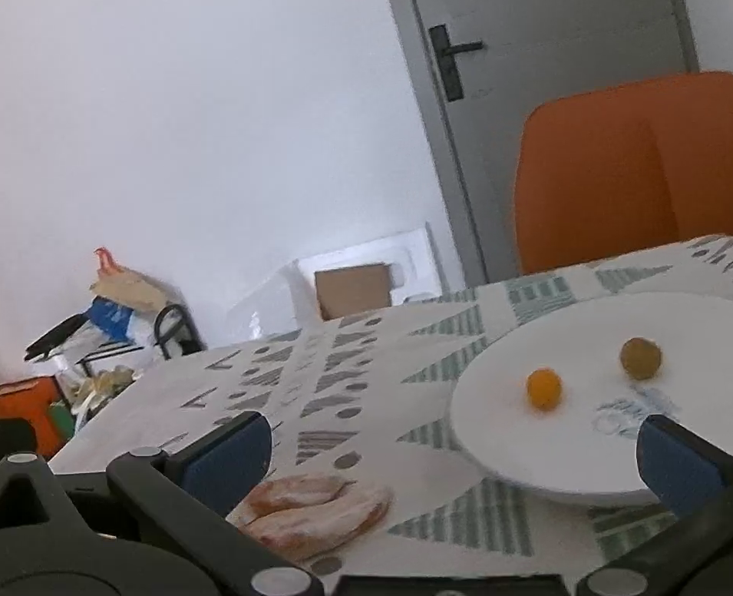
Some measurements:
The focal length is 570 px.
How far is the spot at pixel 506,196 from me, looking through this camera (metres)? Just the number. 1.738
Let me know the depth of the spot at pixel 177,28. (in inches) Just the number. 68.7
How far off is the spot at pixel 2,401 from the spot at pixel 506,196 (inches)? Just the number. 93.3
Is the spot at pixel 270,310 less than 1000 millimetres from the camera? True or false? false
